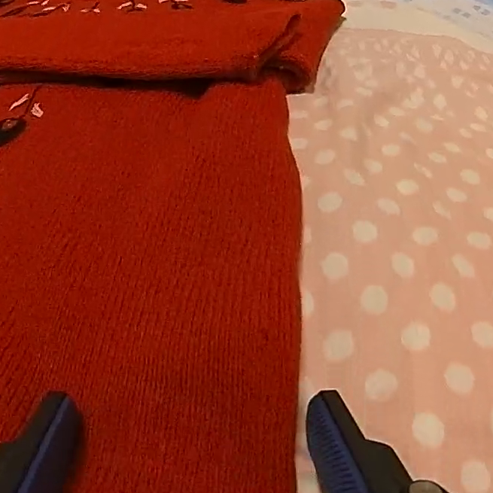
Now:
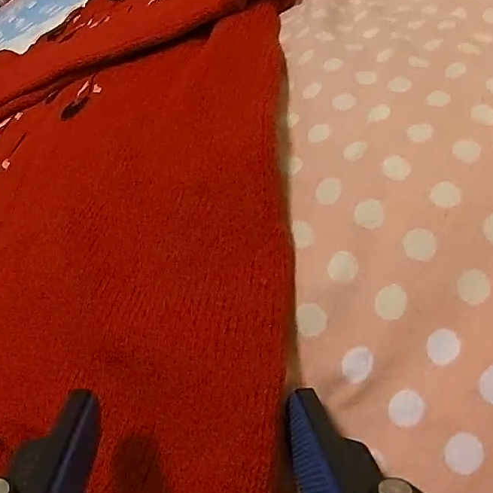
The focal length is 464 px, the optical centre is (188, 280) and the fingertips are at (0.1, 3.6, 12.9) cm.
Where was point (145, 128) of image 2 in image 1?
[105, 200]
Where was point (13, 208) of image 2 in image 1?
out of view
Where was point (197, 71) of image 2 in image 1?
[185, 143]
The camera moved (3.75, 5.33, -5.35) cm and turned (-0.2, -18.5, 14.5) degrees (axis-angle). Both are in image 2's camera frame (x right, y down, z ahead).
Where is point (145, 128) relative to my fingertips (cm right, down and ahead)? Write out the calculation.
Same point in image 1: (105, 200)
Lens distortion: small
Corrected for the turn = (105, 200) rotated by (0.2, 18.5, -14.5) degrees = (237, 203)
Parallax in x = 237 − 145 = 92 px
Pixels from centre = 237 − 188 = 49 px
Depth = (focal length × move right − pixels from centre × move ahead) ÷ parallax = (464 × 3.75 − 49 × (-5.35)) ÷ 92 = (1740 − (-262.15)) ÷ 92 = 2002.15 ÷ 92 = 21.8 cm
Right of the camera ≈ -2.1 cm
Down from the camera ≈ -7.4 cm
From the fingertips = (right, down, depth) − fingertips = (-2.1, -7.4, 21.8) − (0.1, 3.6, 12.9) = (-2.2, -11.0, 8.9) cm
If I closed now, would that point be between the fingertips? no
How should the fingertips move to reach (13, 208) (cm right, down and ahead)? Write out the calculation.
Same point in image 1: out of view, so can't triangulate
Depth ≈ 23.7 cm
Right of the camera ≈ -9.5 cm
Down from the camera ≈ -3.9 cm
From the fingertips = (right, down, depth) − fingertips = (-9.5, -3.9, 23.7) − (0.1, 3.6, 12.9) = (-9.6, -7.5, 10.8) cm
If I closed now, would that point be between the fingertips? no
